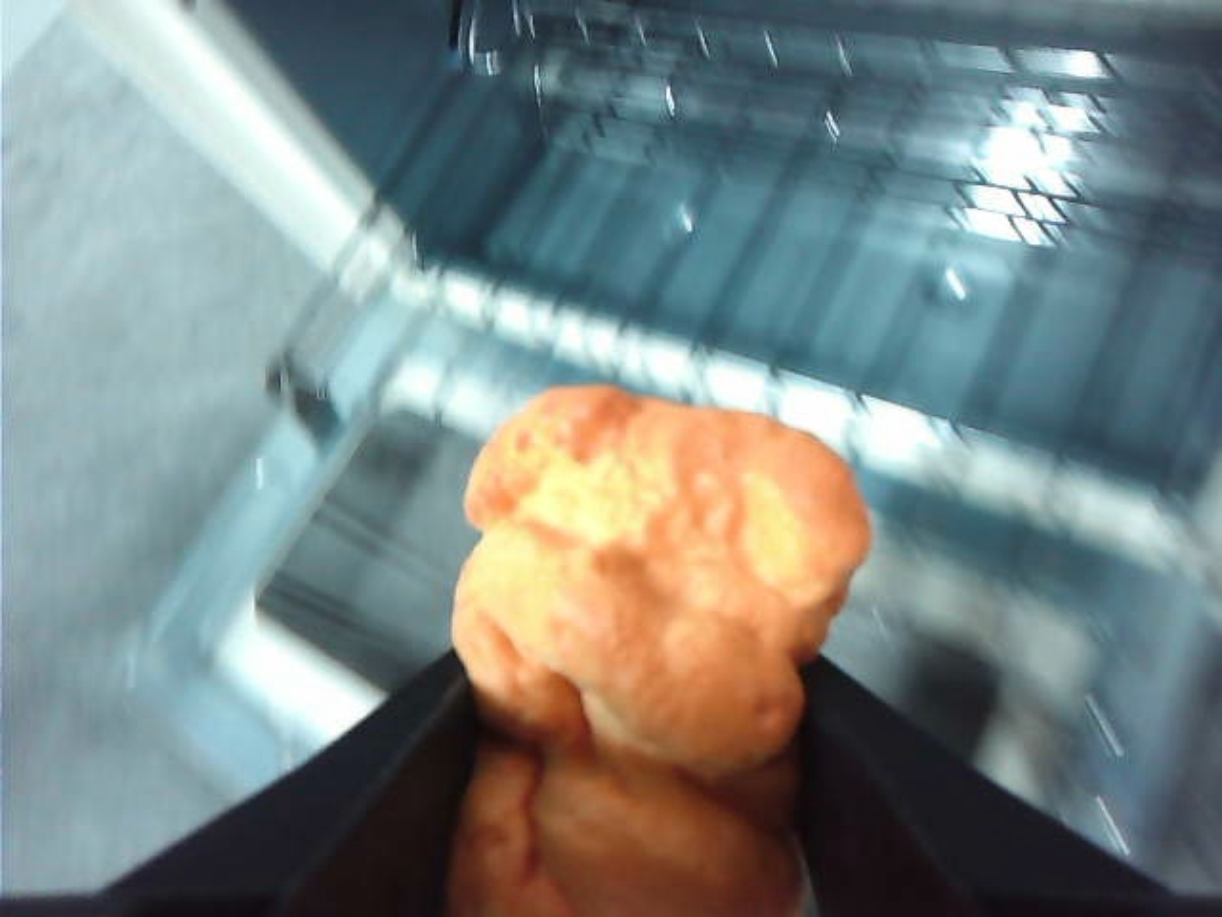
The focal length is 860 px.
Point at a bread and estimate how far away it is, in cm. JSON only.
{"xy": [659, 574], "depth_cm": 9.7}
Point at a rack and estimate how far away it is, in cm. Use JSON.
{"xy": [802, 172], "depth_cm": 30.9}
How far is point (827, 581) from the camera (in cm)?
9.7
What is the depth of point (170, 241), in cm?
45.4
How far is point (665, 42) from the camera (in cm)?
31.7
